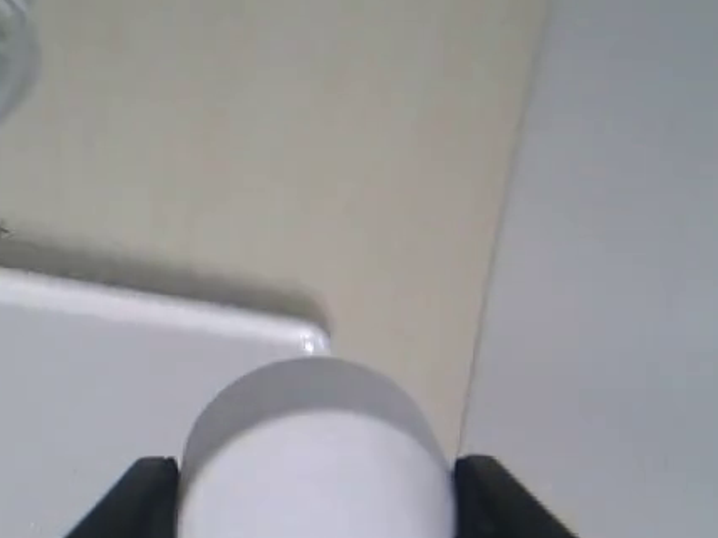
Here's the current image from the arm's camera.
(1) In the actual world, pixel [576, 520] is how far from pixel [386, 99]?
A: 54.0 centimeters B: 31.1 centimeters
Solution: B
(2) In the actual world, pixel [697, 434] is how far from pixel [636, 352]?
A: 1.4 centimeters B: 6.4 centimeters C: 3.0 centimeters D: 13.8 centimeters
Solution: B
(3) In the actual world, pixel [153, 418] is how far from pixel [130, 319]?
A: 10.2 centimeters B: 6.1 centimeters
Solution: B
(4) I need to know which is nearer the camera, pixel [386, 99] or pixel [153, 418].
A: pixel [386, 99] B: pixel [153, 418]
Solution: B
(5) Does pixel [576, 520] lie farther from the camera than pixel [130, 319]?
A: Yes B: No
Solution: A
